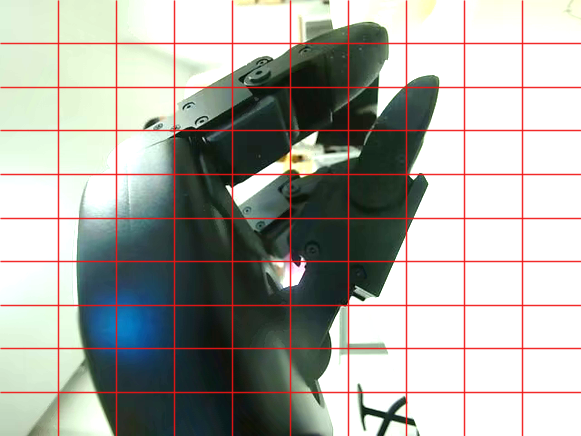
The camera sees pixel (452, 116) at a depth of 12.8 inches.
